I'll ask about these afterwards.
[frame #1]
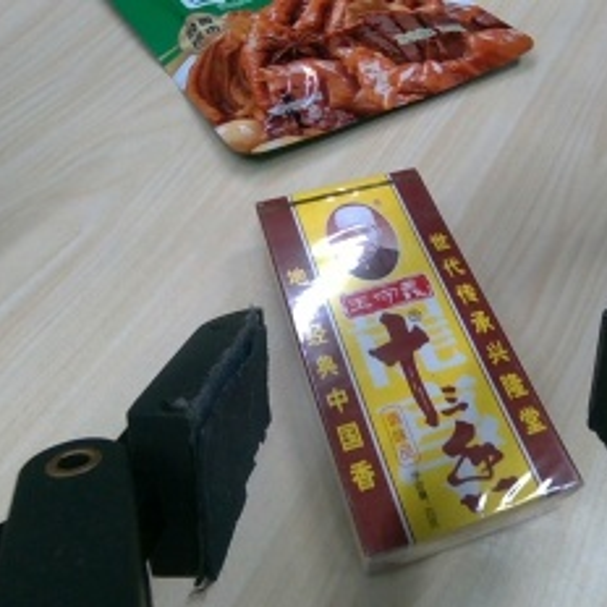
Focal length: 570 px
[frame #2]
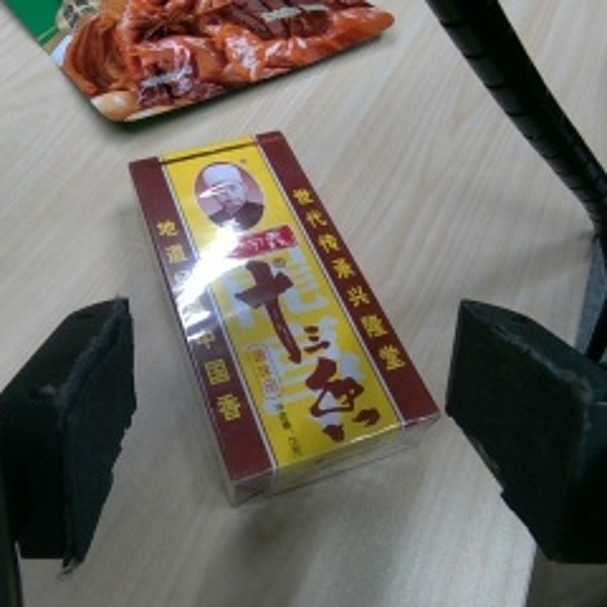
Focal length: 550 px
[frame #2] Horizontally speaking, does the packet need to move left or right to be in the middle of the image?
right
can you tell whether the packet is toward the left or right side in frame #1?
right
